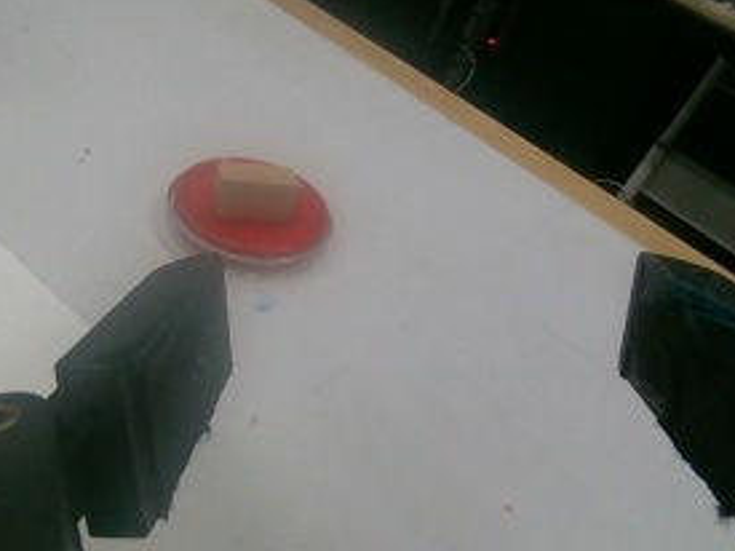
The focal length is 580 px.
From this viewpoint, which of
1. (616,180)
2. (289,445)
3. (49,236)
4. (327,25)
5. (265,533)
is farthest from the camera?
(616,180)

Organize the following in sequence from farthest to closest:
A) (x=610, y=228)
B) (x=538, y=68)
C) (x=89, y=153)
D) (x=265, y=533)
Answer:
(x=538, y=68) > (x=610, y=228) > (x=89, y=153) > (x=265, y=533)

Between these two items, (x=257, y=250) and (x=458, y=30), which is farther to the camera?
(x=458, y=30)

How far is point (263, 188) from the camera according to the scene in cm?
26.5

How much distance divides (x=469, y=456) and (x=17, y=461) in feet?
0.645

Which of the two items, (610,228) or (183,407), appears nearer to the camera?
(183,407)

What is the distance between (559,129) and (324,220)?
1.659 metres

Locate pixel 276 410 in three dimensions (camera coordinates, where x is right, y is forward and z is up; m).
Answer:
(-0.034, 0.220, -0.051)

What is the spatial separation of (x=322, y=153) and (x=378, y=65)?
215 mm

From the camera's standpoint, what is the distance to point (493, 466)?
0.759 ft

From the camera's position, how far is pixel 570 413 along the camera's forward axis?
0.874 feet

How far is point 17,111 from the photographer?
30.6 centimetres

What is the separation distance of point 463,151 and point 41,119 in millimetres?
275

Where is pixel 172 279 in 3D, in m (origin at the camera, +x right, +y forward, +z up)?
(-0.029, 0.087, -0.001)

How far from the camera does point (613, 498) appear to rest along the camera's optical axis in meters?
0.238

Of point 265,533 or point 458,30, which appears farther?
point 458,30

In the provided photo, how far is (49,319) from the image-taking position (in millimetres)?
219

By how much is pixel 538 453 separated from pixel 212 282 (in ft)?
0.644

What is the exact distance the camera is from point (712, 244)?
154.5 cm

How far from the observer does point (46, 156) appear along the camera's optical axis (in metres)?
0.287

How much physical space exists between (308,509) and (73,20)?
1.225 feet

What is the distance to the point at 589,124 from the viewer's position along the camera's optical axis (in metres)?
1.694

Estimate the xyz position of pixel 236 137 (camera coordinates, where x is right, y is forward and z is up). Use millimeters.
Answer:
(-79, 353, 83)
